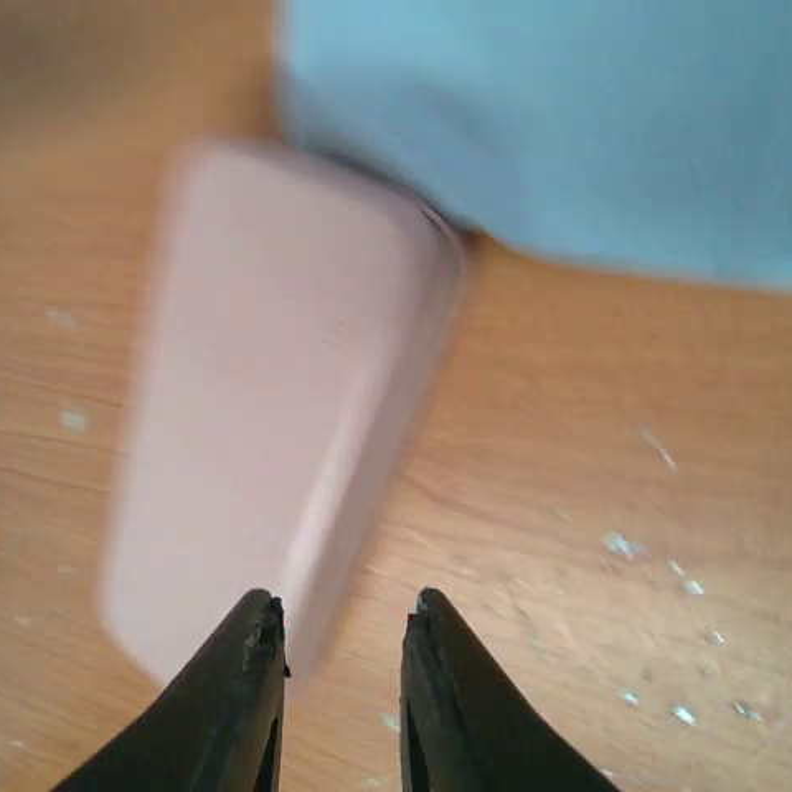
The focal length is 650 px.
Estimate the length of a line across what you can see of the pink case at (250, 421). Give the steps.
Real span ~ 7.1 cm
Opposite edges: (137, 392), (394, 459)
Span in the image = sqrt((394 - 137)**2 + (459 - 392)**2) = 266 px
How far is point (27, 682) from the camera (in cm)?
31.1
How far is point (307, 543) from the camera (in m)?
0.157
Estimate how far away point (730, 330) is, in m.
0.129
